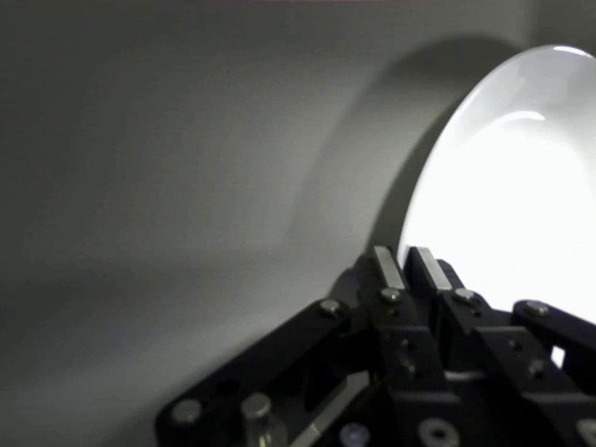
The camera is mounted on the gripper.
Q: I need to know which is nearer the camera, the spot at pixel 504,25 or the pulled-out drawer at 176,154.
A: pulled-out drawer at 176,154
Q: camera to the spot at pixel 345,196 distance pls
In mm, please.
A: 160
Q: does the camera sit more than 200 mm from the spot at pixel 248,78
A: No
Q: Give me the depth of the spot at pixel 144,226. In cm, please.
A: 13
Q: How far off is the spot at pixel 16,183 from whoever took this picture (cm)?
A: 11
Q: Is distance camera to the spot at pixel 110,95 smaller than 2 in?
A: No
